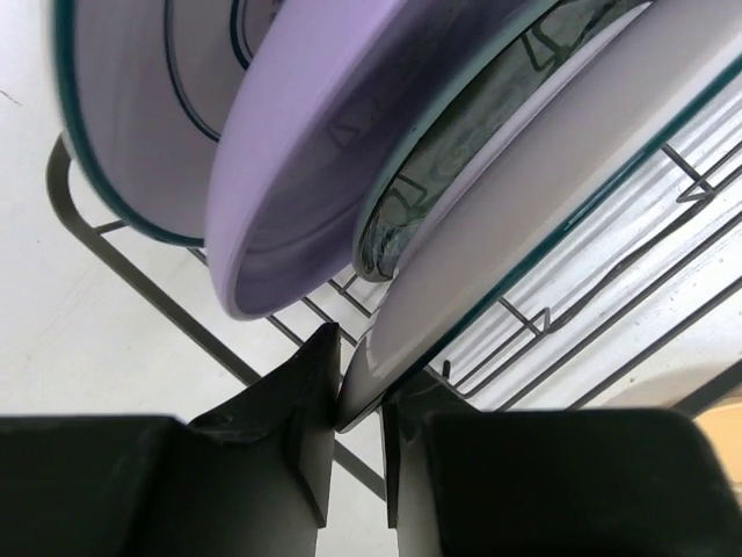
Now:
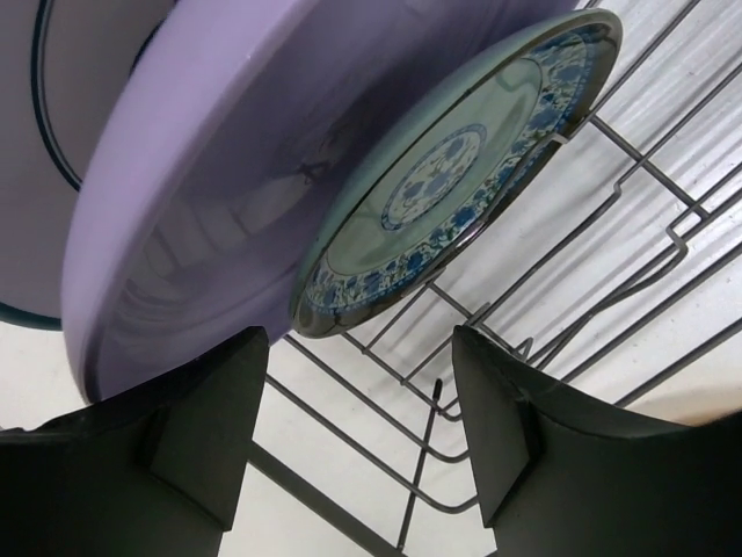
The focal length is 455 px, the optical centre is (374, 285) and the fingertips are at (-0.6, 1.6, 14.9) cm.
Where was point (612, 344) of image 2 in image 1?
[615, 320]
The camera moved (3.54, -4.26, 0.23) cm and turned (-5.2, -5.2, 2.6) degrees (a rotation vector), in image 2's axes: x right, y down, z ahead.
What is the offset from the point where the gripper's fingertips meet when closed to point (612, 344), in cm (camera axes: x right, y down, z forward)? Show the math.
In image 1: (615, 320)
Lens distortion: small
With the camera's turn undone = (615, 320) rotated by (5.2, 5.2, -2.6) degrees = (671, 267)
Disparity in y = 267 - 344 = -77 px
Pixels from centre = 267 - 285 = -18 px
Depth = (focal length * move down - pixels from centre * move ahead) / disparity = (455 * (-4.26) - (-18) * 0.23) / (-77) = (-1938.3 - (-4.14)) / (-77) = -1934.16 / (-77) = 25.1 cm
Right of the camera = (x - centre x) * depth / focal length = (612 - 374) * 25.1 / 455 = 13.1 cm
Down from the camera = (y - centre y) * depth / focal length = (344 - 285) * 25.1 / 455 = 3.3 cm
Offset = (right, down, depth) - fingertips = (13.1, 3.3, 25.1) - (-0.6, 1.6, 14.9) = (13.7, 1.7, 10.2) cm
Would the fingertips close on that exact spot? no
